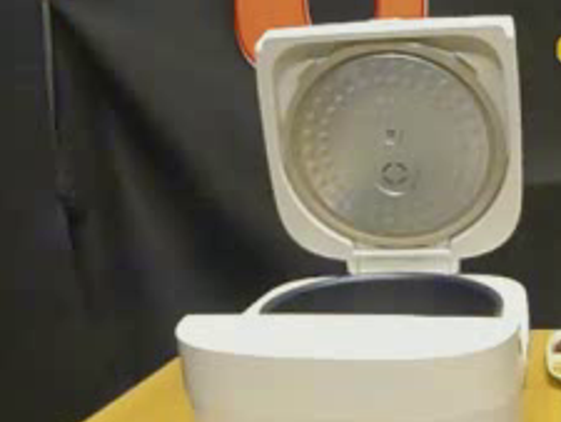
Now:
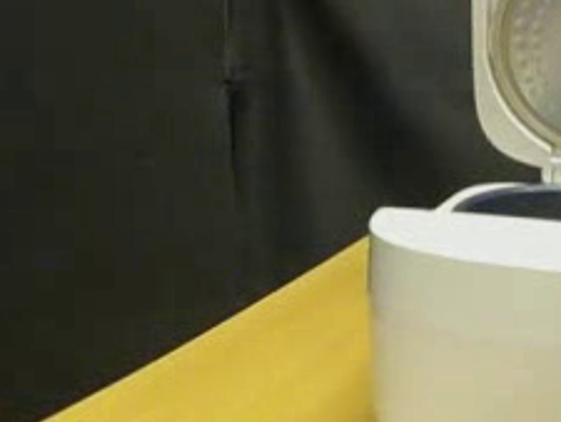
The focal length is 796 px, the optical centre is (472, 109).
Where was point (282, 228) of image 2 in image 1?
[130, 331]
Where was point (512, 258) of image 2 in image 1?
[310, 350]
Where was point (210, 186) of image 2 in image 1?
[58, 295]
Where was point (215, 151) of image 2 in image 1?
[58, 261]
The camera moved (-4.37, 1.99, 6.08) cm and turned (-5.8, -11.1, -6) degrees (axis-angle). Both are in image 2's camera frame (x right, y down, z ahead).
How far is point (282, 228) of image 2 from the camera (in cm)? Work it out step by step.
Match in image 1: (130, 331)
Lens distortion: too large to triangulate
Estimated depth ~ 107.7 cm
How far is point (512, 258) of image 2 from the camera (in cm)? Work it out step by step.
Match in image 1: (310, 350)
Lens distortion: too large to triangulate
Estimated depth ~ 38.2 cm
